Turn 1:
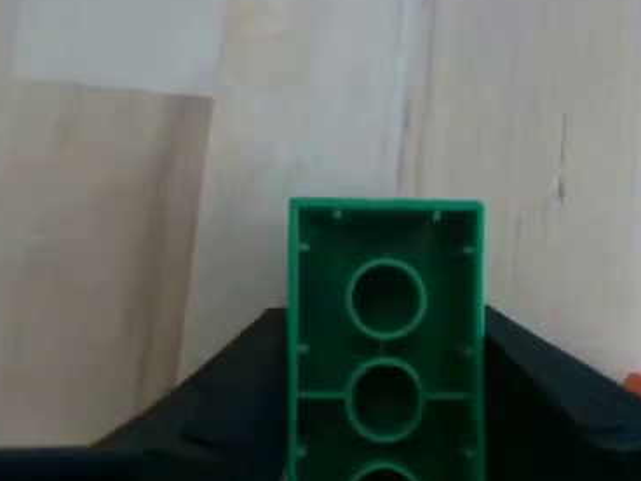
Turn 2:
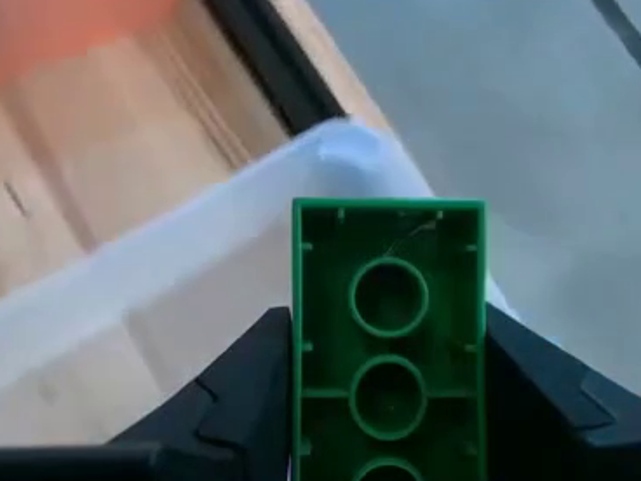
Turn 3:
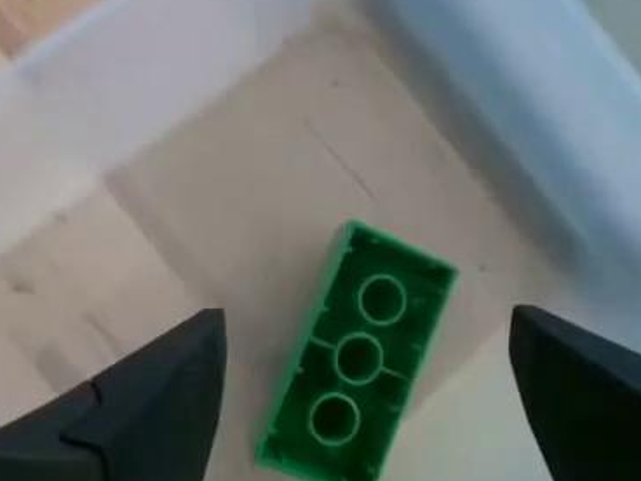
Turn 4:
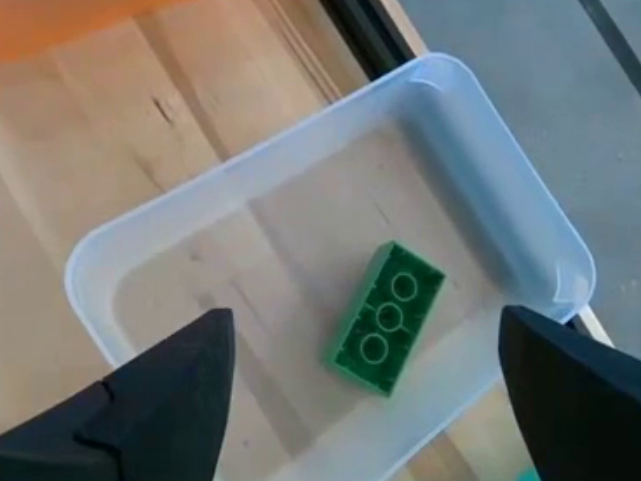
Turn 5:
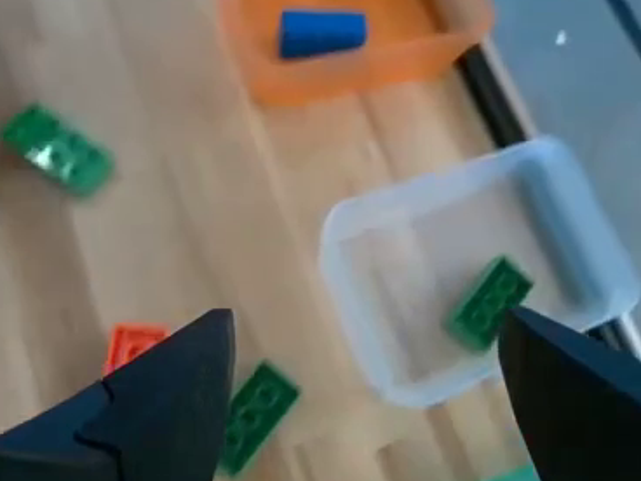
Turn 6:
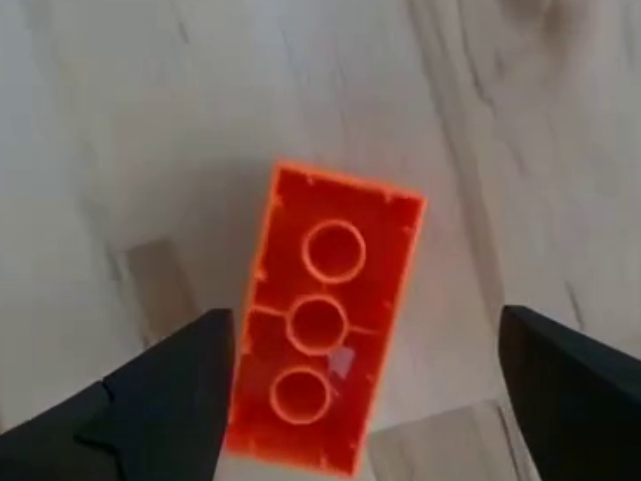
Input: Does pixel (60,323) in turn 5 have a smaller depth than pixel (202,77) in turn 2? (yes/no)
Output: no
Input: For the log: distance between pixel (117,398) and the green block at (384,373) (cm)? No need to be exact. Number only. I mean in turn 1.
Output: 5
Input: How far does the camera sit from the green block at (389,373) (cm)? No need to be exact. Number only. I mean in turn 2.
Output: 9
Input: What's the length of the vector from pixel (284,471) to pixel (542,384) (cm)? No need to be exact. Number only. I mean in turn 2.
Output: 4
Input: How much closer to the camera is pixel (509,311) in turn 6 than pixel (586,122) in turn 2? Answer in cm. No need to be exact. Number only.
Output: 122
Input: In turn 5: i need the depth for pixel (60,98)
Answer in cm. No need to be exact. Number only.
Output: 39
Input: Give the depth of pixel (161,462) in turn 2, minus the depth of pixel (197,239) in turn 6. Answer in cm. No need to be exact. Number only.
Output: -9
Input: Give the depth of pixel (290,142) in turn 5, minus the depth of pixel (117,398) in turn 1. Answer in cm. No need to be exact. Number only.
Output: 31
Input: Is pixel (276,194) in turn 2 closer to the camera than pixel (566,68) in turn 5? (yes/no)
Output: yes
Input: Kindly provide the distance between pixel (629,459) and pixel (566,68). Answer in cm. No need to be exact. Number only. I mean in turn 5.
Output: 181
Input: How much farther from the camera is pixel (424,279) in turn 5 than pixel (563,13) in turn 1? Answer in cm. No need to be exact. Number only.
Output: 29
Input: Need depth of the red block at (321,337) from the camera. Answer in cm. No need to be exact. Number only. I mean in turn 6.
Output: 12
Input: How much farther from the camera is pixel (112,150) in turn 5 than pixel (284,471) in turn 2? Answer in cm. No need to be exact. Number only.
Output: 29
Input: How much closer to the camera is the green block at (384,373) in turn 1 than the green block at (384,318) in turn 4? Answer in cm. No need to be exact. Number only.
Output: 17
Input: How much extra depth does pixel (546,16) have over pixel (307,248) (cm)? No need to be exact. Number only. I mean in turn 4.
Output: 124
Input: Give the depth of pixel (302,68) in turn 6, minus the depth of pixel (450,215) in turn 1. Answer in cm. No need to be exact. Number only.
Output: 4
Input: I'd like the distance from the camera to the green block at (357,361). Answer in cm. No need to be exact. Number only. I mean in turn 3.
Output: 15
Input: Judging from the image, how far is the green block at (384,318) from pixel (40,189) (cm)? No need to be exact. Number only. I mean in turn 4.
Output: 16
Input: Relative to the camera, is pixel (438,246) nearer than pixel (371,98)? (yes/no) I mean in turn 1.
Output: yes
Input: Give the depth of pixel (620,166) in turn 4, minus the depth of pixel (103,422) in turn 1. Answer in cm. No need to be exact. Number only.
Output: 138
